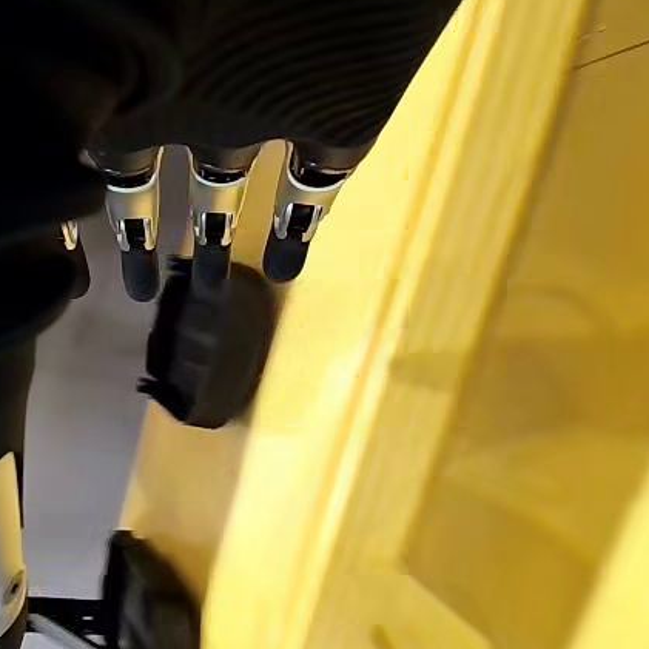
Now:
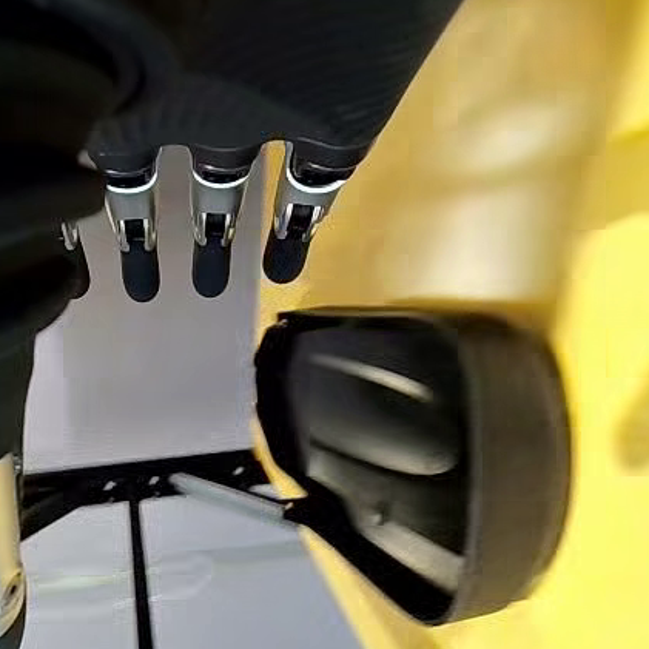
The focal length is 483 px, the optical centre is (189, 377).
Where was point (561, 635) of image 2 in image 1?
out of view
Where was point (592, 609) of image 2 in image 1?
out of view
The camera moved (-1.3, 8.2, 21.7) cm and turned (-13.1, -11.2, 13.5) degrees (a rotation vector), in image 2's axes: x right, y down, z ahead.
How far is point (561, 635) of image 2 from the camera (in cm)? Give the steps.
In image 1: out of view, so can't triangulate
Estimated depth ~ 22.0 cm
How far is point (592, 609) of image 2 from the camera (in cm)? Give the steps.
In image 1: out of view, so can't triangulate
Estimated depth ~ 20.3 cm
